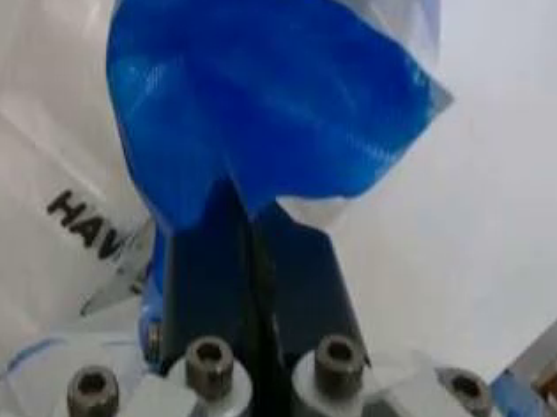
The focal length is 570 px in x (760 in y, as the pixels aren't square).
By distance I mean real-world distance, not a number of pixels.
The distance separating the spot at (x=27, y=225) and the spot at (x=282, y=36) is roughly 0.23 m.
The distance between the camera and the spot at (x=175, y=221) comes out to 0.13 m.
Comparing the spot at (x=282, y=36) with the spot at (x=331, y=338), the object at greater depth is the spot at (x=282, y=36).
Of the spot at (x=223, y=22) and the spot at (x=27, y=225), the one sitting further away is the spot at (x=27, y=225).
Looking through the camera, the spot at (x=308, y=306) is about 0.11 m away.
From where the picture was taken, the spot at (x=197, y=174) is about 0.13 m away.
The segment joining the spot at (x=331, y=338) and the spot at (x=197, y=174) has a length of 0.04 m.
